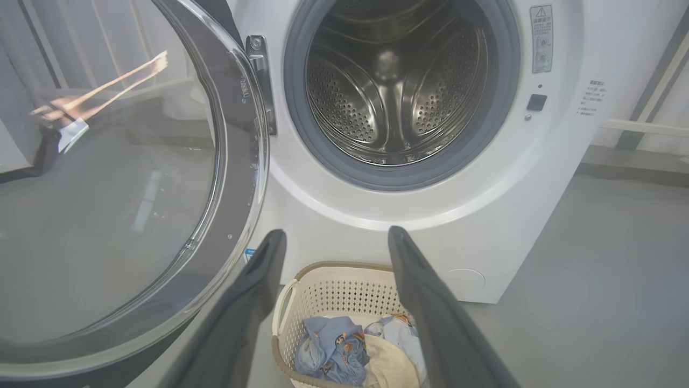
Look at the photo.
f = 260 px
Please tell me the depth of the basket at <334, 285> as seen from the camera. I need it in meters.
Estimated at 0.562 m.
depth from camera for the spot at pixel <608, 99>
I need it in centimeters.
33.6 cm.
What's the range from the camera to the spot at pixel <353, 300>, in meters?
0.575 m from the camera.
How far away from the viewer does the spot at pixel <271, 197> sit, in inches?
Estimated at 18.9 in.
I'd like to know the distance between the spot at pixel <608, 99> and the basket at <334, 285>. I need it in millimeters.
~540 mm
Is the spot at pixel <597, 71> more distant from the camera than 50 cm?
Nope.
